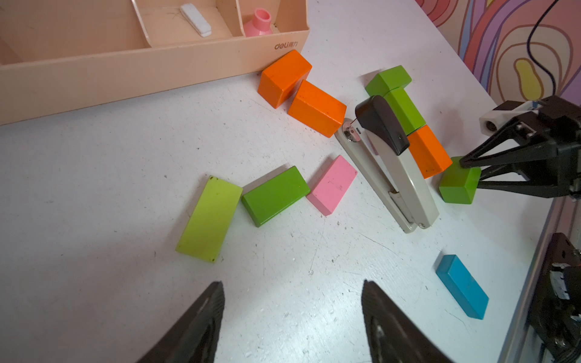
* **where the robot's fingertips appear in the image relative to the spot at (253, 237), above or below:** below
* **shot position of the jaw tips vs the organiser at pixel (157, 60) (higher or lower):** lower
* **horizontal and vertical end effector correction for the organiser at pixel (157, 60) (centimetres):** 10.7 left; 9.4 up
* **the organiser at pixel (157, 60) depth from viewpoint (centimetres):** 16.1
